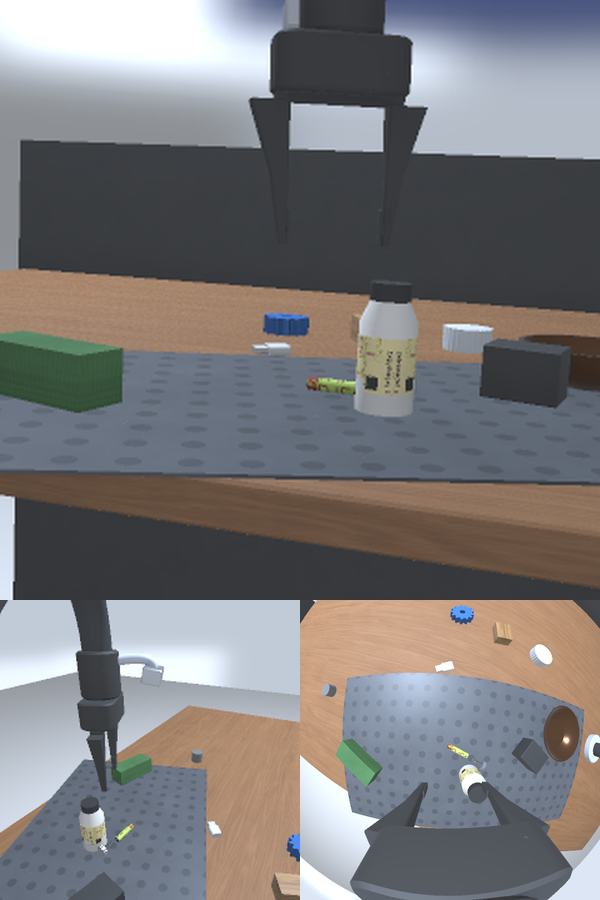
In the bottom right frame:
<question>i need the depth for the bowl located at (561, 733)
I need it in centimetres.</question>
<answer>Depth: 28.3 cm.</answer>
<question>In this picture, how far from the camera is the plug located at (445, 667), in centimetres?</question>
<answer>It's roughly 24.7 cm from the lens.</answer>
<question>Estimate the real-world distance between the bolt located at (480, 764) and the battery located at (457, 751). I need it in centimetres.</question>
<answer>About 5.2 cm apart.</answer>
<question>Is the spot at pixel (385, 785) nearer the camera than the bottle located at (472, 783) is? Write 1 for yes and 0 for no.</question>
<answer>0</answer>
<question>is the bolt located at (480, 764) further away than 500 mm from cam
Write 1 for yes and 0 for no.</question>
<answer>0</answer>
